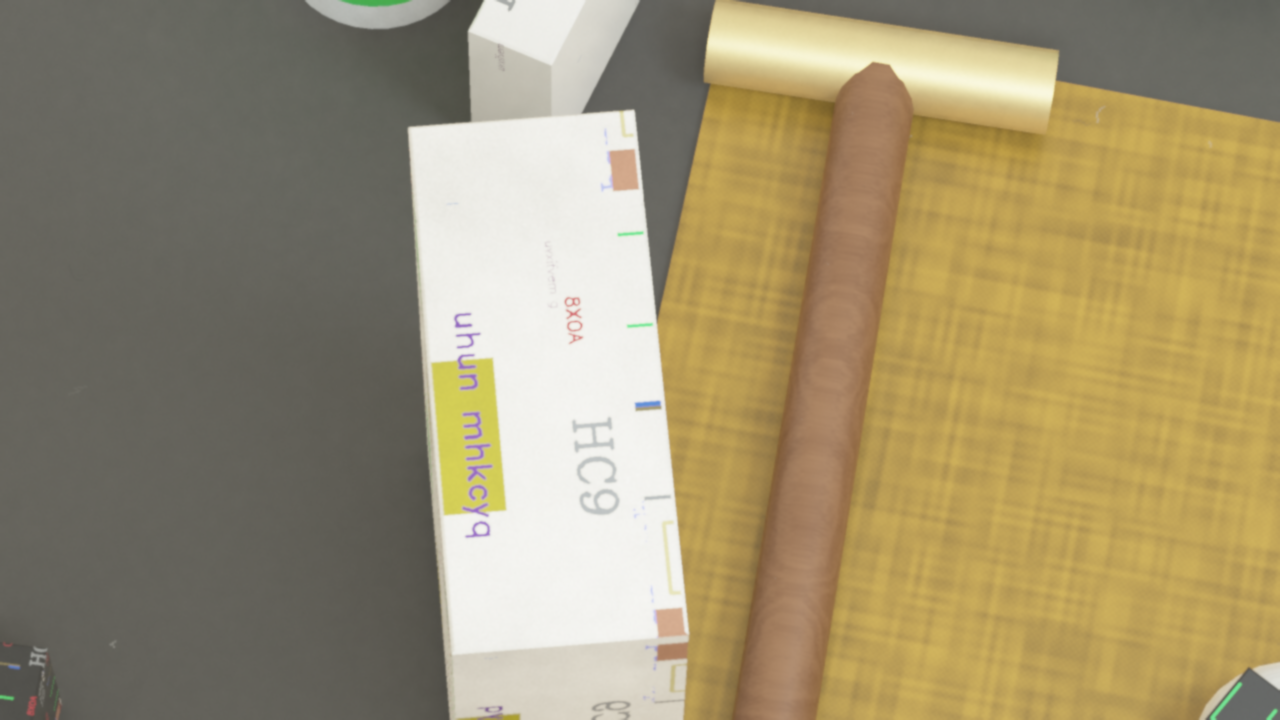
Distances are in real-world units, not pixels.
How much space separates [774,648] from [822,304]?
0.115m

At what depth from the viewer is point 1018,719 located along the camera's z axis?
150.3 cm

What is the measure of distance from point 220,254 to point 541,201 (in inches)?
10.24

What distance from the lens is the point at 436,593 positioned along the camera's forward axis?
1519 mm

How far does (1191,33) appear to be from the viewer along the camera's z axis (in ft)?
5.257

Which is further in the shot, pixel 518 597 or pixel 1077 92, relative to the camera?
pixel 1077 92

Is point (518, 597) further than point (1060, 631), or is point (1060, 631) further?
point (1060, 631)

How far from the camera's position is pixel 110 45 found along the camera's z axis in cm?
159.5

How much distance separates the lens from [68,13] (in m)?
1.599

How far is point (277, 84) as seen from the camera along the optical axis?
5.216 feet

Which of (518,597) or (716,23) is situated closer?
(518,597)

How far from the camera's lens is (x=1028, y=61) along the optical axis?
61.61 inches

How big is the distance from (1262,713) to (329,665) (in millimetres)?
320

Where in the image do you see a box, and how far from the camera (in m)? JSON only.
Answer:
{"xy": [547, 422], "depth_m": 1.301}

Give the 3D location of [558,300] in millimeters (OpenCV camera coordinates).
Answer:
(-22, -16, 1316)

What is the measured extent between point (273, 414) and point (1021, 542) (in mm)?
235

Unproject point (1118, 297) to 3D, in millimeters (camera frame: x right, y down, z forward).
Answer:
(151, -20, 1561)

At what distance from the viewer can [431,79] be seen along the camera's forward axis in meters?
1.592
